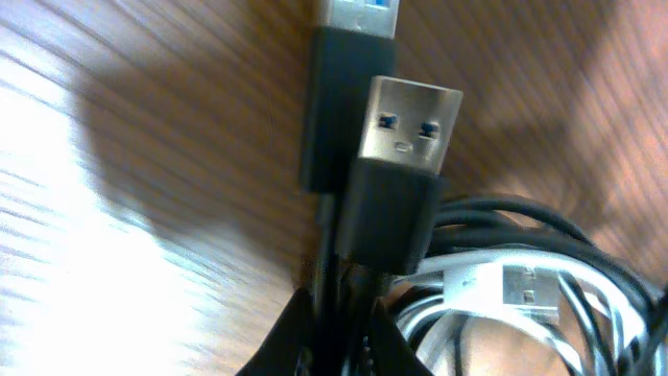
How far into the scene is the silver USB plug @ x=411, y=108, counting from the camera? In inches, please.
2.2in
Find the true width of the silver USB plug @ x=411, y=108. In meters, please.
0.015m
